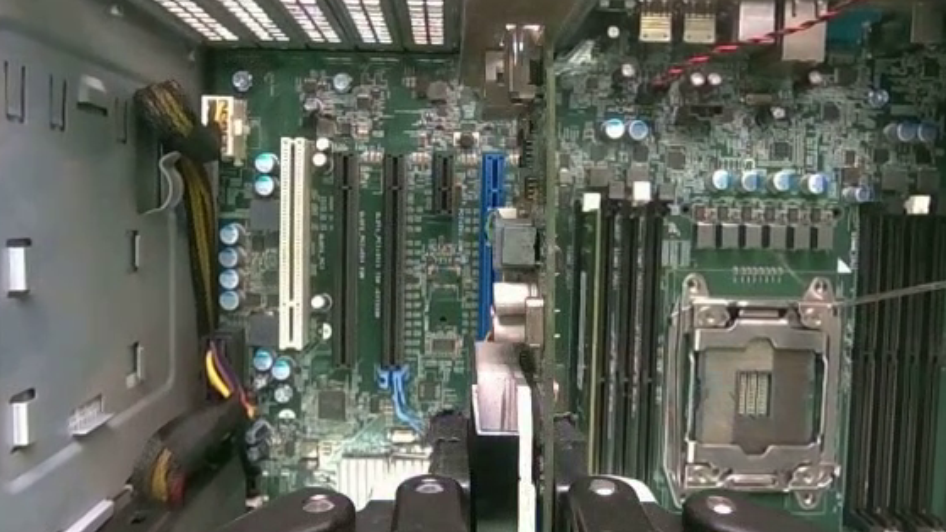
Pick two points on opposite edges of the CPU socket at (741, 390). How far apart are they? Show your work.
True span: about 7.7 cm
Edge pixels: (665, 389), (837, 392)
Span in pixels = sqrt((837 - 665)^2 + (392 - 389)^2) = 172 px
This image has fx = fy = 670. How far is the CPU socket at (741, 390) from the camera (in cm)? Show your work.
Distance from the camera = focal length * true span / span in pixels = 670 * 7.7 / 172 = 30.0 cm
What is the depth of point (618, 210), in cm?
27.5
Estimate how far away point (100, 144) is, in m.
0.201
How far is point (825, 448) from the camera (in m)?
0.289
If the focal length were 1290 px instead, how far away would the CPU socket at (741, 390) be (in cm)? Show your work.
Distance from the camera = focal length * true span / span in pixels = 1290 * 7.7 / 172 = 57.8 cm
